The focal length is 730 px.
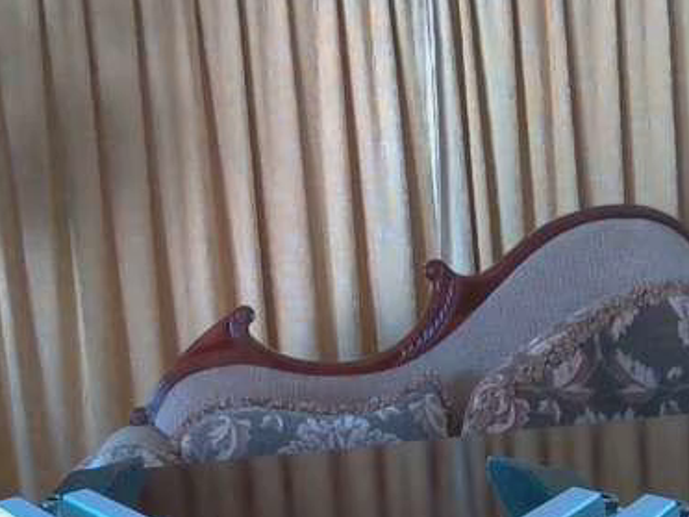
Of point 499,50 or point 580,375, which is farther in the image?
point 499,50

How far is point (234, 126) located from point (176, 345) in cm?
79.3

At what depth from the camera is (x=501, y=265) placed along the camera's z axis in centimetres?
213.1

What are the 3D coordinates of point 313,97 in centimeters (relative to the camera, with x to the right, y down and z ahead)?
(-11.0, -55.7, 257.3)

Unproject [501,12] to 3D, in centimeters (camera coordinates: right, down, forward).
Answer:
(54.4, -86.3, 267.3)

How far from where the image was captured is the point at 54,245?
2.486 m

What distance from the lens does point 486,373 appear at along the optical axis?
1.989 meters

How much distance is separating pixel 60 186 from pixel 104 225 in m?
0.202

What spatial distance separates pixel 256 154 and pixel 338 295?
1.870 feet

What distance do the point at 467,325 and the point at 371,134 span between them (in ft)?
2.740

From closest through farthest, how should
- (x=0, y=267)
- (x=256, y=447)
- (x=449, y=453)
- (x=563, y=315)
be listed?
(x=449, y=453)
(x=256, y=447)
(x=563, y=315)
(x=0, y=267)

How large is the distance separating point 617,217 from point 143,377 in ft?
5.341

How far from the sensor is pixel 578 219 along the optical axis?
83.99 inches

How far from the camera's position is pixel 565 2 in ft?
8.882

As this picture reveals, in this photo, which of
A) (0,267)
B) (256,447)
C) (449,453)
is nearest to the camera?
(449,453)

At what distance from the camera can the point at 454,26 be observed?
103.93 inches

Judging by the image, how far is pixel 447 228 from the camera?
2.626 metres

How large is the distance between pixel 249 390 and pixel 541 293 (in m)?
0.849

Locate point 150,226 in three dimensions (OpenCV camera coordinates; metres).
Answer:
(-0.682, -0.109, 2.530)

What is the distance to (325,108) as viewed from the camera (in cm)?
257.5

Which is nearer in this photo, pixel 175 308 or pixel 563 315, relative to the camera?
pixel 563 315

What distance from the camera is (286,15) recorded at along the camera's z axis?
2.558 metres

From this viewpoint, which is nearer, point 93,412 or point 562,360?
point 562,360
